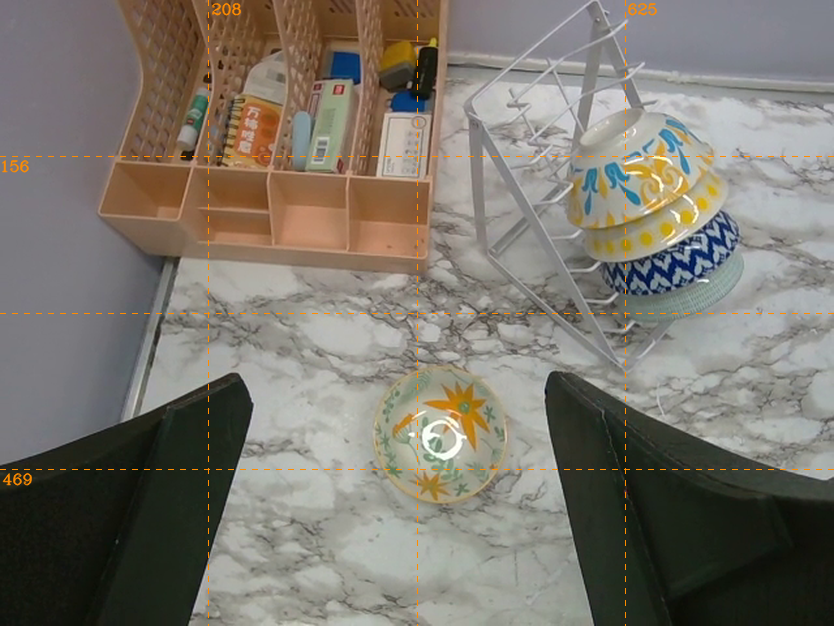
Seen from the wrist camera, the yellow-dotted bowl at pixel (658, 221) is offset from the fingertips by 0.190 metres right.
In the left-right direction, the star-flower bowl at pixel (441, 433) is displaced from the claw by 0.028 metres right.
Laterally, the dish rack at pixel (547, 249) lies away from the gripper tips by 0.121 metres right.
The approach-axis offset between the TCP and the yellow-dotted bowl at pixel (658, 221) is 0.223 metres.
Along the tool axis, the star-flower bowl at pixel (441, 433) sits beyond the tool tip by 0.154 metres.
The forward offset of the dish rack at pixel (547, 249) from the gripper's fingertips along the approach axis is 0.254 metres.
